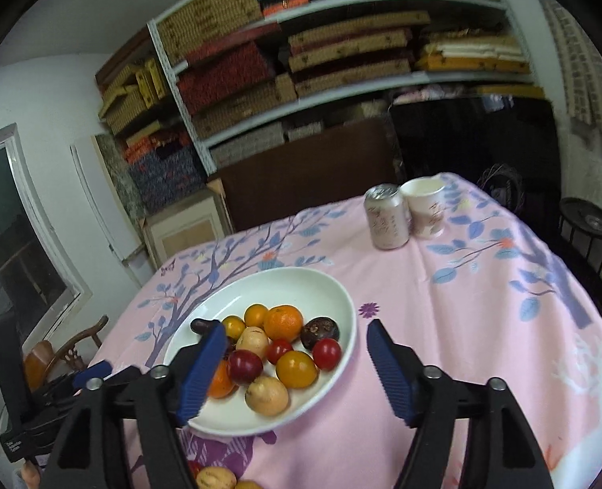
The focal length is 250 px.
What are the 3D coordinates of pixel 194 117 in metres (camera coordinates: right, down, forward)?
(-0.530, -0.650, 1.035)

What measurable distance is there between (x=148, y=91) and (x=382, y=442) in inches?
66.30

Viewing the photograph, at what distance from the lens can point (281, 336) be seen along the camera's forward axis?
0.257 m

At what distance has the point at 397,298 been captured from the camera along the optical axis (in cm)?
28.8

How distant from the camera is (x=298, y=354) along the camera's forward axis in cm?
21.5

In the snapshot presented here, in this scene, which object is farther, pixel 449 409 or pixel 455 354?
pixel 455 354

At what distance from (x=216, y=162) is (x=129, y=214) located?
707 millimetres

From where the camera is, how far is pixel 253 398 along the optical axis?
18.3cm

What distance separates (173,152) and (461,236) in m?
1.535

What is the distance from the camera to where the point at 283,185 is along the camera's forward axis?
1.138 metres

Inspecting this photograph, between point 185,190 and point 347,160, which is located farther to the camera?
point 185,190

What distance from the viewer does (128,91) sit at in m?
0.983

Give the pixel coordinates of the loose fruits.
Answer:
[216,480]

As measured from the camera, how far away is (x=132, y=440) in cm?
18.8

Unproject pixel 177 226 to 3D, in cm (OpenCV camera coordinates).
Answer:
(-70.5, -11.1, 127.6)

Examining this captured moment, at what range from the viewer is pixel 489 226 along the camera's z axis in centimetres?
30.4

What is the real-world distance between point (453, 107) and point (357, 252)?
0.869 metres

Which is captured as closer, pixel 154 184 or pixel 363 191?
pixel 363 191

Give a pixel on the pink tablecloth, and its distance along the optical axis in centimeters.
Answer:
[475,307], 21.5 centimeters
